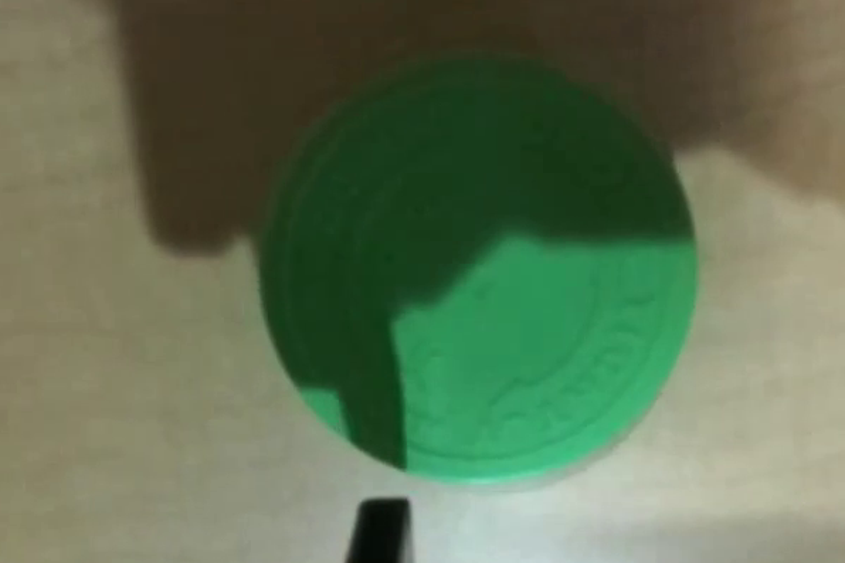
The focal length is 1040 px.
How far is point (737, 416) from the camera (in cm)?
20.0
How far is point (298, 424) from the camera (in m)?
0.194
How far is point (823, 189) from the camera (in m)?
0.185
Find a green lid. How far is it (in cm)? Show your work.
Position in the image: (479, 271)
Endpoints: (285, 166), (669, 376)
Size in pixels = sqrt((669 - 285)**2 + (376 - 166)**2) = 438 px
Real size ~ 7.1 cm
Depth = focal length * real size / size in pixels = 1040 * 7.1 / 438 = 16.9 cm
